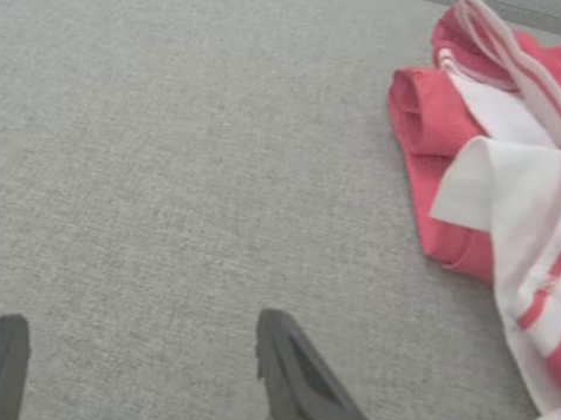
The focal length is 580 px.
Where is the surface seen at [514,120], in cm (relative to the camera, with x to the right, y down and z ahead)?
(7.9, -3.0, 22.9)

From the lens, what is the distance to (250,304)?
0.601ft

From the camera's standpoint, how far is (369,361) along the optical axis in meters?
0.180

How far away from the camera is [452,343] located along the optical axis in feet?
0.631

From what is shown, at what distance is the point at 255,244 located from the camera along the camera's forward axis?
0.662ft

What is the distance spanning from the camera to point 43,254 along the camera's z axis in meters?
0.176

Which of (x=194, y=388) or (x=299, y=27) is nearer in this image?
(x=194, y=388)

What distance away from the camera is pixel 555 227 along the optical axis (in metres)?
0.188

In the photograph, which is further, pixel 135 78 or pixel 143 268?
pixel 135 78

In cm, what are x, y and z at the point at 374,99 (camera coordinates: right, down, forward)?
(4.1, -5.0, 28.9)

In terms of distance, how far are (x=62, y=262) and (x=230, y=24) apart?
0.194 m

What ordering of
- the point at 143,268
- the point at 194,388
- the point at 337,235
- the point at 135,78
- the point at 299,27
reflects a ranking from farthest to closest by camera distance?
the point at 299,27, the point at 135,78, the point at 337,235, the point at 143,268, the point at 194,388

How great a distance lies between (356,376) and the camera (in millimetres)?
175

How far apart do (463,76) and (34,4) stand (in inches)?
8.59

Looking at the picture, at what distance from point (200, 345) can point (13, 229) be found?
75 millimetres

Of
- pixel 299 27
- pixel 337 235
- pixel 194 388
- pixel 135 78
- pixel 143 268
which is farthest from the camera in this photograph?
pixel 299 27

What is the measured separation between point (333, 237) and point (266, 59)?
0.407 ft

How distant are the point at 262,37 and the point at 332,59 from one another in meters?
0.038

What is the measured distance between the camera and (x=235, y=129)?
0.248m

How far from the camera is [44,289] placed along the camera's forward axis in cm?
16.7

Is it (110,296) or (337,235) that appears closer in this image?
(110,296)

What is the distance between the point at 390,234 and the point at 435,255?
0.017 metres

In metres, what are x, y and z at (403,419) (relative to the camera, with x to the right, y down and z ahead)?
(0.035, 0.060, 0.170)
